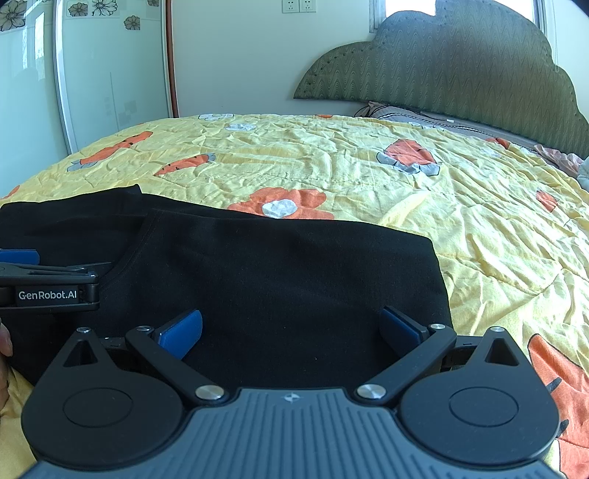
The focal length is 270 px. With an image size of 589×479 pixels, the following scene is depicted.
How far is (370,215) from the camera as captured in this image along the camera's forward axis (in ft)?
0.820

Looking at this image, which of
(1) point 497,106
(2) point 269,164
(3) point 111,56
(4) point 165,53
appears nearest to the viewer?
(2) point 269,164

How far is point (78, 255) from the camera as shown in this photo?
0.647 ft

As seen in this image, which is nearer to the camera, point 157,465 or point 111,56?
point 157,465

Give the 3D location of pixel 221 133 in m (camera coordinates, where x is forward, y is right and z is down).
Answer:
(0.521, -0.144, -0.235)

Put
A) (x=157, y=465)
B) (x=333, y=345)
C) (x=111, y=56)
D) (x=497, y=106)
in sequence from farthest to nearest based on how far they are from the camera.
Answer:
(x=497, y=106) > (x=111, y=56) > (x=333, y=345) > (x=157, y=465)

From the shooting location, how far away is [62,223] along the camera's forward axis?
216 millimetres

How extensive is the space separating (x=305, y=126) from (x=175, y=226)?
1.520ft

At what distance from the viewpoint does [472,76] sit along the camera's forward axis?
3.292ft

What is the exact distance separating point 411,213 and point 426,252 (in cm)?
8.1

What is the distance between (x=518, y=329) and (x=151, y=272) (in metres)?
0.260

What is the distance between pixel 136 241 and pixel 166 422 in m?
0.187

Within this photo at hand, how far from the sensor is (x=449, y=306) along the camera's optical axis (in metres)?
0.151

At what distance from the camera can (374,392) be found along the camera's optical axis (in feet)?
0.183

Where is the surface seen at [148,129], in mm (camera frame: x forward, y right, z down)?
(621, -381, -318)

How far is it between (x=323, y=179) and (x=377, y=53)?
48.78 inches

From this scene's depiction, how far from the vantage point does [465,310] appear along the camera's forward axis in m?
0.153

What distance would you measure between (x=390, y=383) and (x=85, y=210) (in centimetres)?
32.5

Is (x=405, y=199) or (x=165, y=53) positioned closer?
(x=405, y=199)

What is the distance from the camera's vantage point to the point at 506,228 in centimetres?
22.4

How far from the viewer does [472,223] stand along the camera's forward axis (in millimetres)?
236

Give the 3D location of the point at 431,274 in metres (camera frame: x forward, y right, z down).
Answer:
(0.169, 0.095, 0.018)

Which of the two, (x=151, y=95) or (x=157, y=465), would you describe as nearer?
(x=157, y=465)
